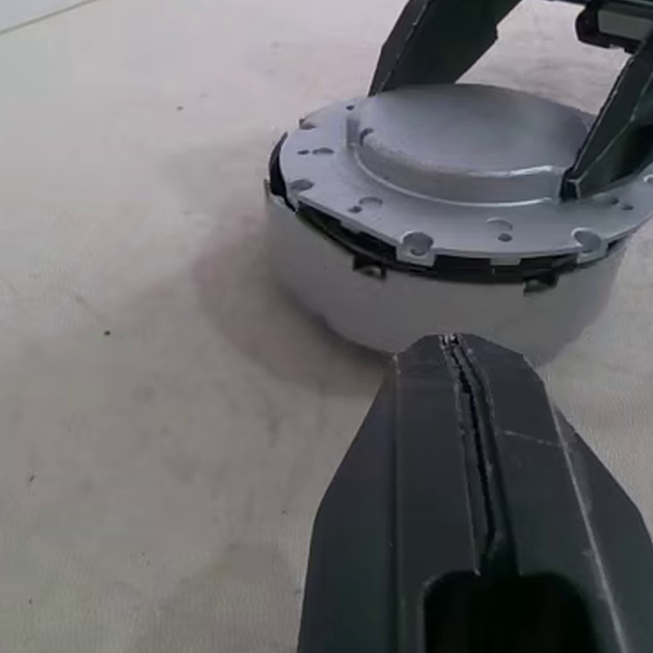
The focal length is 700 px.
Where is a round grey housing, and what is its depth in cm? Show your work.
Position in the image: (419, 216)
Endpoints: (267, 208), (633, 230)
Size in pixels = sqrt((633 - 267)**2 + (230 - 208)**2) = 367 px
Real size ~ 8.3 cm
Depth = focal length * real size / size in pixels = 700 * 8.3 / 367 = 15.8 cm
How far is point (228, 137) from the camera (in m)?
0.24
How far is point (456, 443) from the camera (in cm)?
6.7
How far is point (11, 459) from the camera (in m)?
0.14
